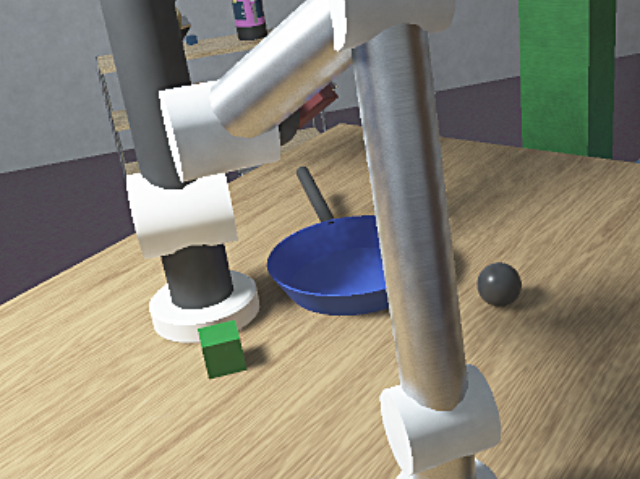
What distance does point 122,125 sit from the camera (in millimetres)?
2514

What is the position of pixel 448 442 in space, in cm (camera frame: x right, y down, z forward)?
(10.6, 16.9, 70.3)

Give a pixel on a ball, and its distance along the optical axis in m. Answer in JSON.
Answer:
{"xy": [499, 284], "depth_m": 1.066}

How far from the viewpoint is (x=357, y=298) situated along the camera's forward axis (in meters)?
1.099

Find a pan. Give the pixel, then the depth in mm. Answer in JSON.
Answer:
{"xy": [331, 261], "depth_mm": 1271}

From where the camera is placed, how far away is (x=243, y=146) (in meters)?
0.703

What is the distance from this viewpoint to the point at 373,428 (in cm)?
91.8

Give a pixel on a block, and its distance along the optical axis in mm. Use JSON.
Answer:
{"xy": [222, 350], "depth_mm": 1034}

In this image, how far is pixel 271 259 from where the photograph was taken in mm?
1217

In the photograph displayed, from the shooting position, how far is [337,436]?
915 mm

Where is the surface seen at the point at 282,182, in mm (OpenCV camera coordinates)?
(-67, -105, 1589)

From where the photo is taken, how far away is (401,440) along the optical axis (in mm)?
720

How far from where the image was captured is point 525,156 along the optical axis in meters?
1.553

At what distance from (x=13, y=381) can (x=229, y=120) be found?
1.920ft

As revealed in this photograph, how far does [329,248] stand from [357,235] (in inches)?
1.82

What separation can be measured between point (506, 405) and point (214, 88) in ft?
1.547
